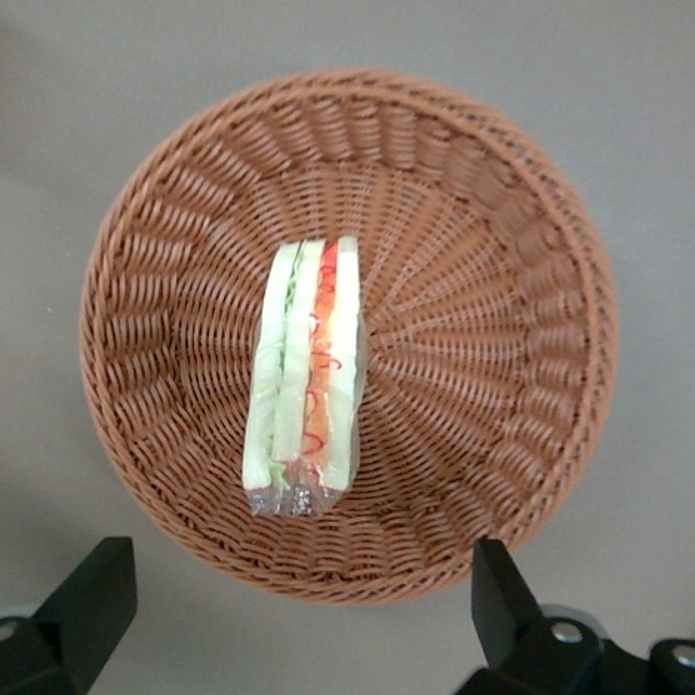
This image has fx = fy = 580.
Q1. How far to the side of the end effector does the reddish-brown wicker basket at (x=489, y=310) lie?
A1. right: 9.7 cm

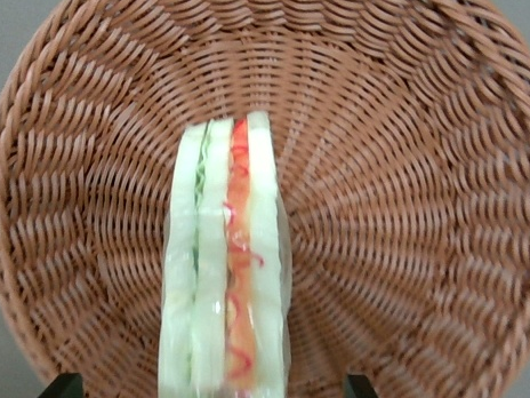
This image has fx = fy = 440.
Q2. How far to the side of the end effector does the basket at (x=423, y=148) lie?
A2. right: 10.9 cm

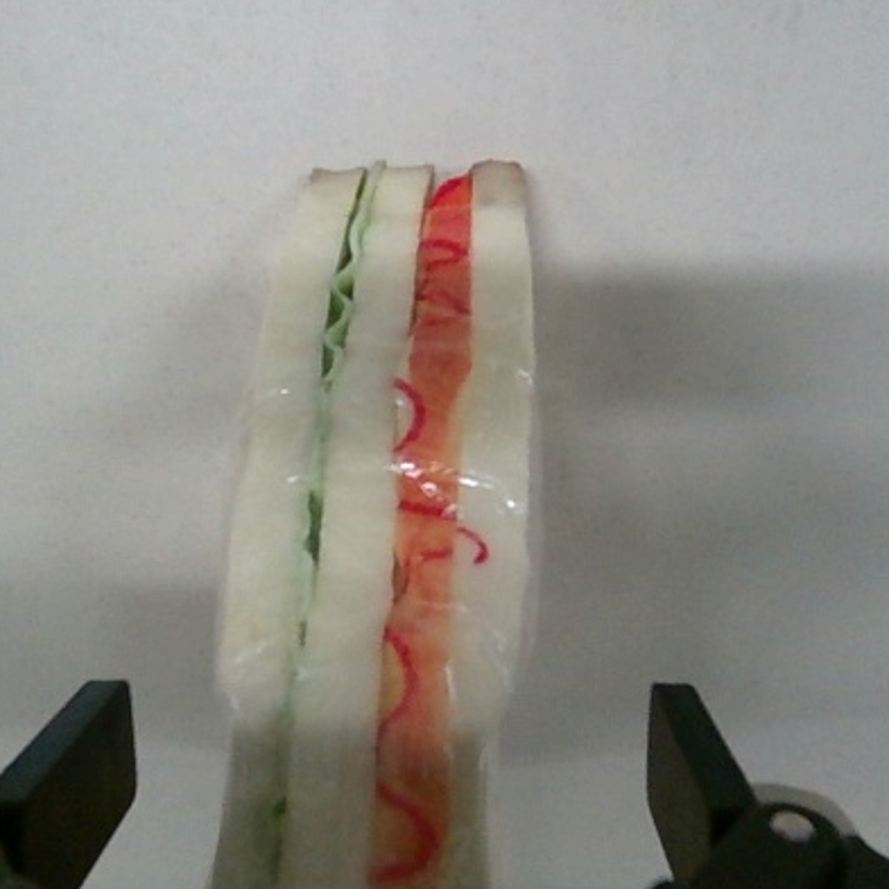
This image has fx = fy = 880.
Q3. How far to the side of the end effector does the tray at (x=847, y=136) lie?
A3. right: 9.6 cm

